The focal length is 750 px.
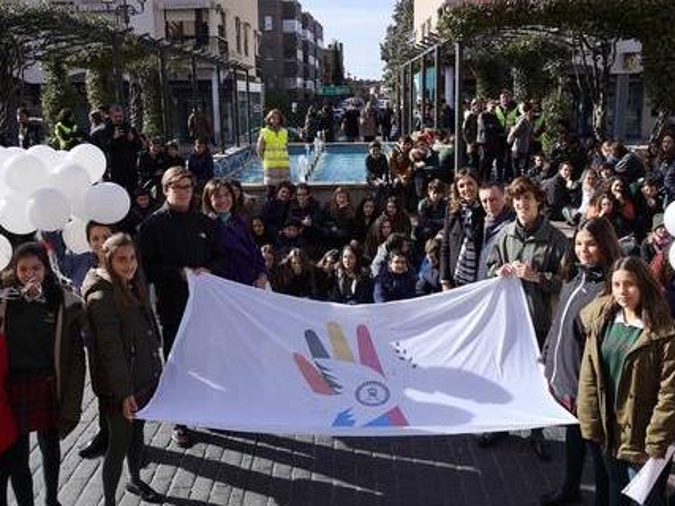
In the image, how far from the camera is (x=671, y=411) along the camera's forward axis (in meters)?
3.43

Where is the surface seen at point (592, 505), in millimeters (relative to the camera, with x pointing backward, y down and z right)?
(-4437, 1501, 1515)

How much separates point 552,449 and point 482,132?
9.99m

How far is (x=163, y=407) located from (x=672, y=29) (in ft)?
36.6

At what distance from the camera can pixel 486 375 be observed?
463cm

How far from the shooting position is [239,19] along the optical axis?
4402cm

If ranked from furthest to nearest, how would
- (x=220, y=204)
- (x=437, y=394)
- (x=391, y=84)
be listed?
(x=391, y=84) → (x=220, y=204) → (x=437, y=394)

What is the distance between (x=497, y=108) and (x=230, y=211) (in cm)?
1052

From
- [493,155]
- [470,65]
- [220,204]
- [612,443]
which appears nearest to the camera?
[612,443]

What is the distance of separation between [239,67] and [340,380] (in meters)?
20.8

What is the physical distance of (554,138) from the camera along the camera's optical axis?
15.5 meters

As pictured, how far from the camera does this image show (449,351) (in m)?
4.87

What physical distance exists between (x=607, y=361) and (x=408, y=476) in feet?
5.75

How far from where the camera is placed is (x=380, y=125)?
1116 inches

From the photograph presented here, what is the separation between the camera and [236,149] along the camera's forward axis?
859 inches

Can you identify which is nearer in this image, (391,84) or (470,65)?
(470,65)

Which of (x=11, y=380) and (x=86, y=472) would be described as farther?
(x=86, y=472)

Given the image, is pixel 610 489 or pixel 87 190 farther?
pixel 87 190

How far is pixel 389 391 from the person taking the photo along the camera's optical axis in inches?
179

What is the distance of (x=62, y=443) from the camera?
5.46 m

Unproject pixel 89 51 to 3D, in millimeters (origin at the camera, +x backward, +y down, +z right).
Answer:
(-16346, -4411, -5430)

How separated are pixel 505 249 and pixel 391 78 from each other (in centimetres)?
3493

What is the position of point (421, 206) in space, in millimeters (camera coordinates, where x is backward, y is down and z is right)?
(-9372, -586, 1053)
